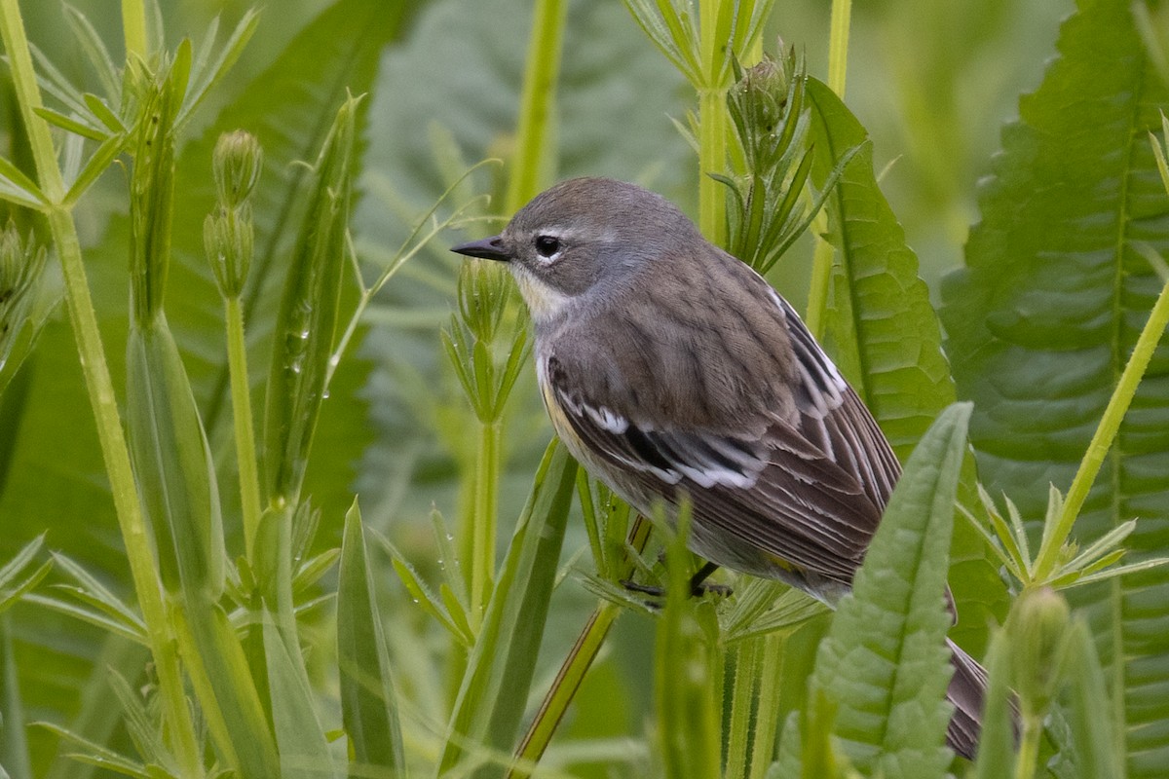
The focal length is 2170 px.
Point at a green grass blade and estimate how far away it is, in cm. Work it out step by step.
Pixel: (309, 315)
Endpoints: (277, 501), (351, 98)
Size in pixels = sqrt((351 - 277)^2 + (501 - 98)^2) = 410 px
Physical size: about 6.6 cm
Depth = focal length * physical size / size in pixels = 2170 * 6.6 / 410 = 34.9 cm
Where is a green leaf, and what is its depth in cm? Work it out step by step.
Pixel: (892, 335)
Endpoints: (812, 78), (976, 653)
Size in pixels = sqrt((976 - 812)^2 + (653 - 78)^2) = 598 px
Physical size: about 10.2 cm
Depth = focal length * physical size / size in pixels = 2170 * 10.2 / 598 = 37.0 cm
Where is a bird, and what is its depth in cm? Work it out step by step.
Pixel: (703, 397)
Endpoints: (531, 201), (980, 724)
Size in pixels = sqrt((980 - 531)^2 + (724 - 201)^2) = 689 px
Physical size: about 14.4 cm
Depth = focal length * physical size / size in pixels = 2170 * 14.4 / 689 = 45.4 cm
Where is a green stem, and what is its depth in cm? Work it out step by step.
Pixel: (242, 426)
Endpoints: (233, 299), (251, 558)
Size in pixels = sqrt((251 - 233)^2 + (558 - 299)^2) = 260 px
Physical size: about 4.1 cm
Depth = focal length * physical size / size in pixels = 2170 * 4.1 / 260 = 34.2 cm
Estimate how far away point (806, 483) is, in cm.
43.9
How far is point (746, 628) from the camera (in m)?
0.36
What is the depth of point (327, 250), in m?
0.35
